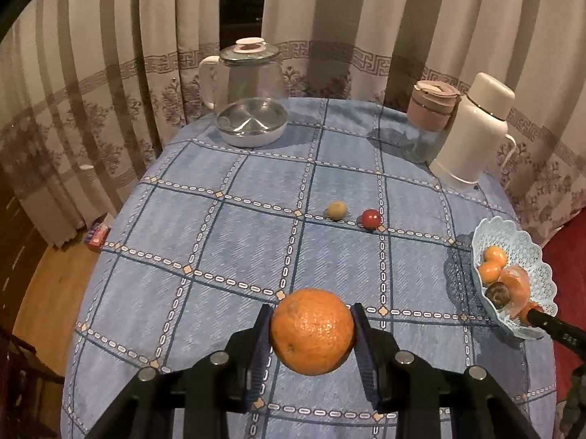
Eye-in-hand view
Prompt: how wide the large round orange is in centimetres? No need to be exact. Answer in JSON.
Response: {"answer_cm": 4}

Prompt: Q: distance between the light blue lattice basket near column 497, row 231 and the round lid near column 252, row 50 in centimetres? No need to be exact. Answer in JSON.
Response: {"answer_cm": 52}

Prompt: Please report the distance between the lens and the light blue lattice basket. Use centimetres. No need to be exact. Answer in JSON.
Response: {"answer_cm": 35}

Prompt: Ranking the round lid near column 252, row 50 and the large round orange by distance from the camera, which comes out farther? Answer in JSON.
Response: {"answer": "round lid"}

